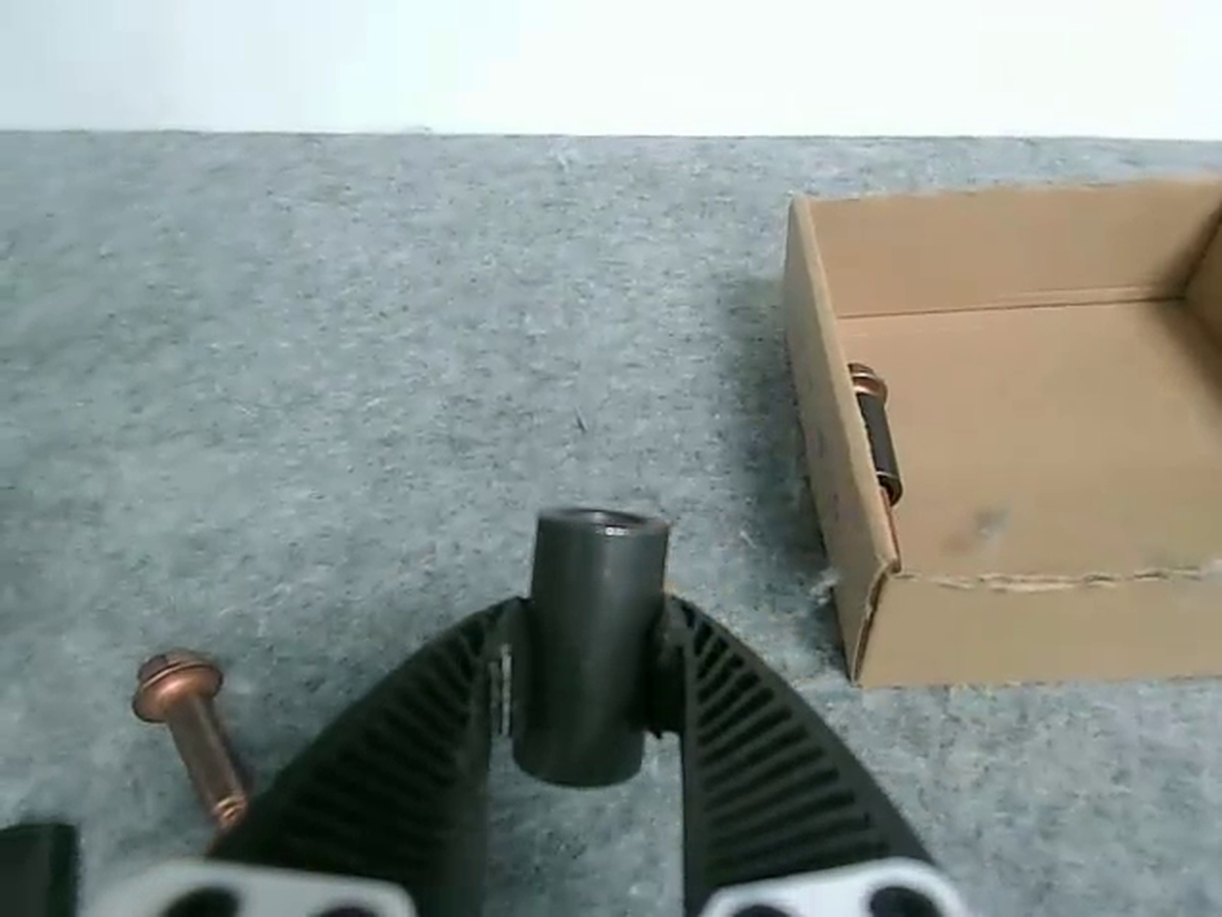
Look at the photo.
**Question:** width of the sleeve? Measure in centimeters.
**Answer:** 1.8

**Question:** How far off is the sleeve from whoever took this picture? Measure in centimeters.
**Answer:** 11.4

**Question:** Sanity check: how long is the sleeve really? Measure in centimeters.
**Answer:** 3.7

